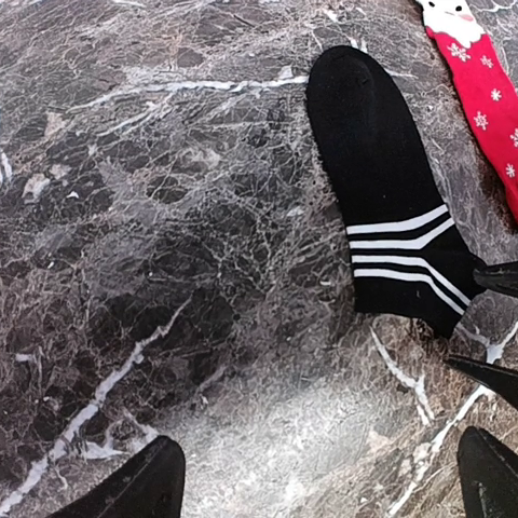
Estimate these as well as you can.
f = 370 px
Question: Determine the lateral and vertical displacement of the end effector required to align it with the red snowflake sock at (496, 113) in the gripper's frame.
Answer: right: 14.8 cm; up: 9.0 cm

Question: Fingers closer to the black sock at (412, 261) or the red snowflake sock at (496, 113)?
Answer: the black sock

